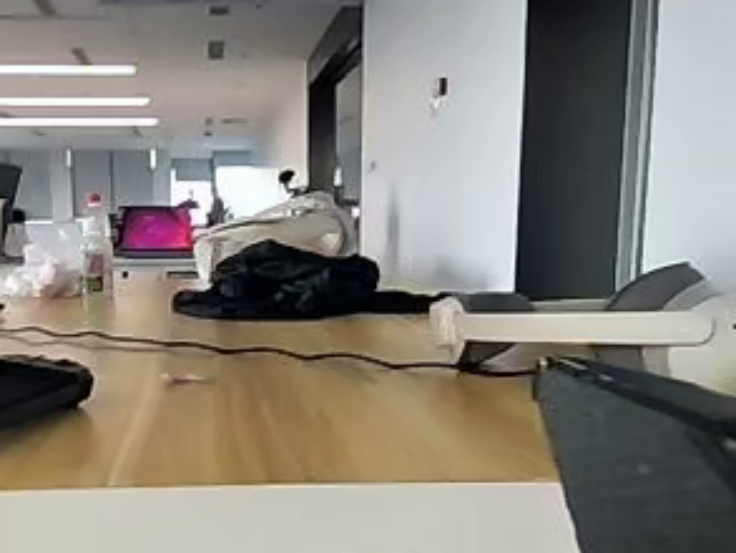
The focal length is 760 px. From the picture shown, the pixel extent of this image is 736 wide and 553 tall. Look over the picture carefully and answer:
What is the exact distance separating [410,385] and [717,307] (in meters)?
0.249

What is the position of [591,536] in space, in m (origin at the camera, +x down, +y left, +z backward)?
(0.031, -0.026, -0.094)

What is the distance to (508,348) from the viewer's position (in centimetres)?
76.2

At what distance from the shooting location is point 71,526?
347 mm

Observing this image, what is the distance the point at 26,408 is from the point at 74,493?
14.5 cm

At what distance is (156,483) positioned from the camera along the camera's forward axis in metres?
0.423

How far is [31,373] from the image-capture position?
1.857ft

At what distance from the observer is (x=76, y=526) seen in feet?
1.141

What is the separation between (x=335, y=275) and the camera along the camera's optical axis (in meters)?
1.289

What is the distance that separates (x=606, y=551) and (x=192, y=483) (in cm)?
37.1

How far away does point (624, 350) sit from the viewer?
657 millimetres

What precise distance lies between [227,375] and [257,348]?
0.157m

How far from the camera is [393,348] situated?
35.09 inches

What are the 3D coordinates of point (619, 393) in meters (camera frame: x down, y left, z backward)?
(0.013, -0.027, -0.086)

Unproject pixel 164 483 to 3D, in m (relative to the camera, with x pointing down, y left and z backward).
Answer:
(0.121, 0.118, -0.424)

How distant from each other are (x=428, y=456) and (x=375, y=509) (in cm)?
11.3

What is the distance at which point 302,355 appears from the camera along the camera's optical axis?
2.685 feet
